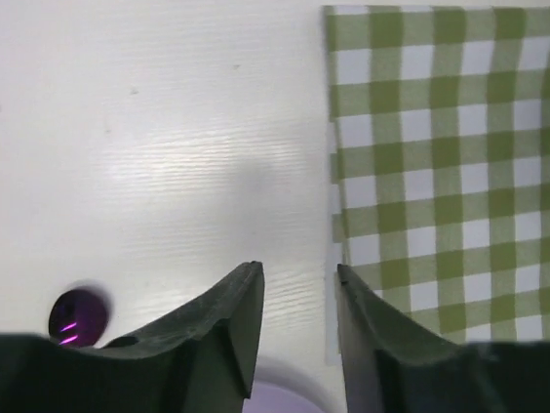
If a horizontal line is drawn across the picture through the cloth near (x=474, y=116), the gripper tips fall below it.
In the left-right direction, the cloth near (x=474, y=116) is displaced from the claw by 14 cm right.
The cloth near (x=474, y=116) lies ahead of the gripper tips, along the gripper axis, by 19 cm.
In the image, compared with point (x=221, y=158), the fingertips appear lower.
